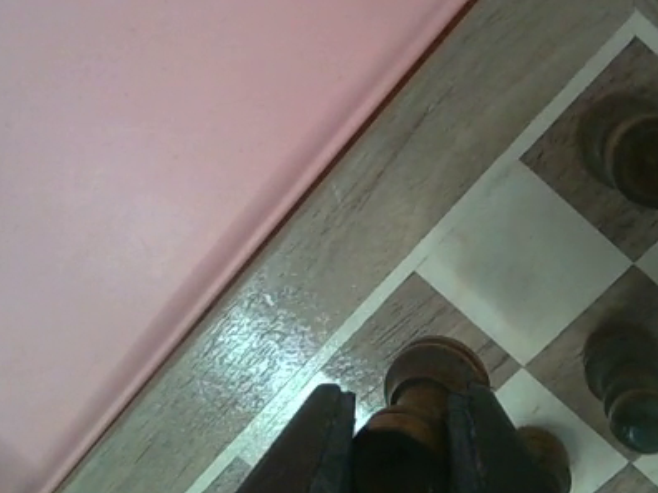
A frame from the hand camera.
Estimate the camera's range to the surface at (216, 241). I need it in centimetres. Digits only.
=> 16.6
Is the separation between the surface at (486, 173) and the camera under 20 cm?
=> Yes.
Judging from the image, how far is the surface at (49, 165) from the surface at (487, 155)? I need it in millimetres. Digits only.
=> 114
